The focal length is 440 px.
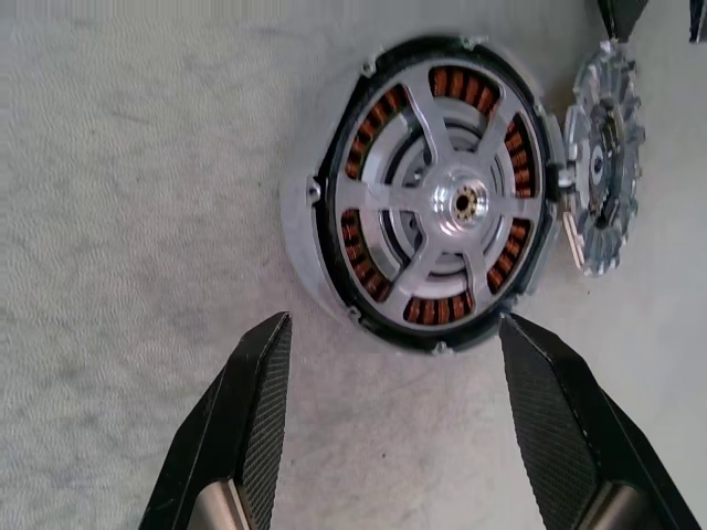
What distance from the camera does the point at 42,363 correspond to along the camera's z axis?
0.357 ft

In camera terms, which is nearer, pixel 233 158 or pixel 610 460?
pixel 610 460

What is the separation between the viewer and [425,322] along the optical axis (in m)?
0.14

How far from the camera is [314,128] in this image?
0.416ft

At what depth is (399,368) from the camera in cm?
16.8

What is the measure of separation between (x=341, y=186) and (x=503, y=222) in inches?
2.35

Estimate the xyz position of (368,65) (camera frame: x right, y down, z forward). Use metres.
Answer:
(0.006, -0.055, 0.121)

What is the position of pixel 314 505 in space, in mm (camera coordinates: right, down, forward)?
(-12, 87, 155)

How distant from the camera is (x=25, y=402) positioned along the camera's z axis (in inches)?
4.25

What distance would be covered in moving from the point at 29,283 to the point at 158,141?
4.8 centimetres

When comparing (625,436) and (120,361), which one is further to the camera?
(120,361)

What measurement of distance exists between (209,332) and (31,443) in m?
0.05

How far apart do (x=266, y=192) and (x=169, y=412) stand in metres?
0.07

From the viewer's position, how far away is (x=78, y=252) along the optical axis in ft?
0.36

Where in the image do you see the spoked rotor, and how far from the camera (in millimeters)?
(462, 202), 135 millimeters

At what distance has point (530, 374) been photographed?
3.49 inches

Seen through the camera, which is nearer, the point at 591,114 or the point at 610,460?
the point at 610,460

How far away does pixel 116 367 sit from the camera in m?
0.12
